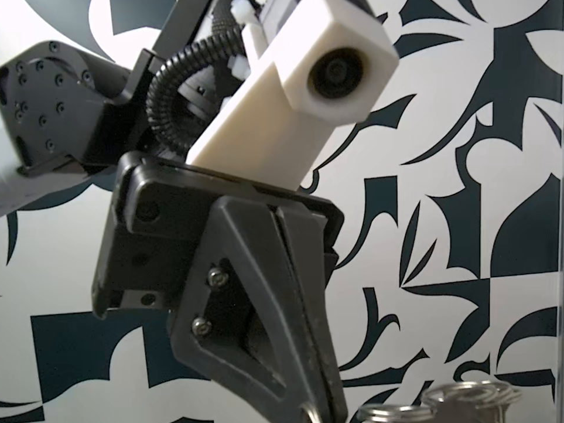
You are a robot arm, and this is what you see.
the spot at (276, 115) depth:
15.2 centimetres
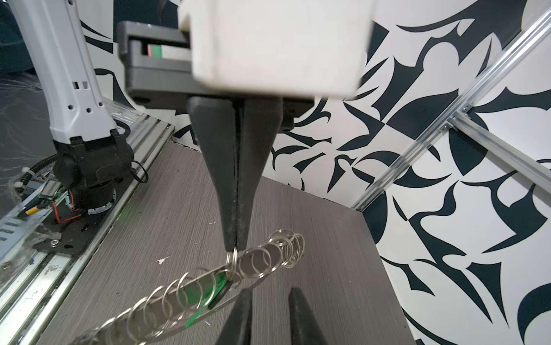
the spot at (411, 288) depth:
59.6 centimetres
